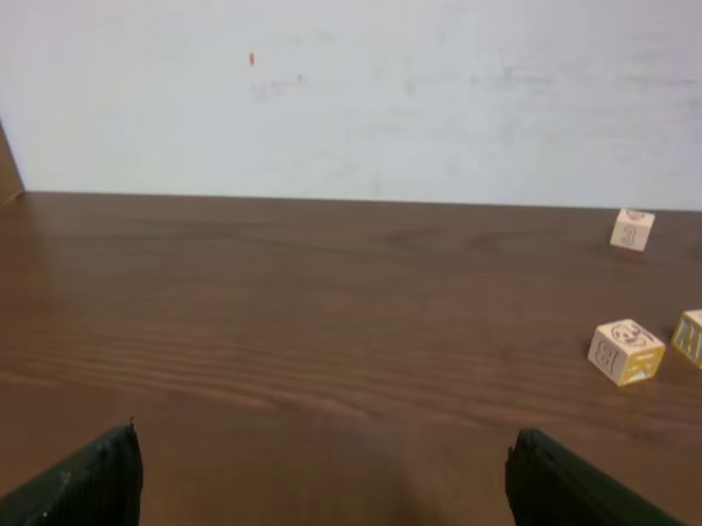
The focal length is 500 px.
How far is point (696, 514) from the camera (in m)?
0.256
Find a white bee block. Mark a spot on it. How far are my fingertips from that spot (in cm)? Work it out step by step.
Where the fingertips would meet: at (320, 454), depth ≈ 9.5 cm
White bee block: at (635, 222), depth ≈ 47.6 cm
Forward = object depth − fingertip depth = 47.6 − 9.5 = 38.1 cm
Right of the fingertips ≈ 29.8 cm
Down from the fingertips ≈ -8.7 cm
Straight-line distance = √(forward² + right² + down²) = √(38.1² + 29.8² + (-8.7)²) = 49.1 cm
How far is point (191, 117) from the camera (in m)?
0.601
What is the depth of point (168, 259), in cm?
51.4
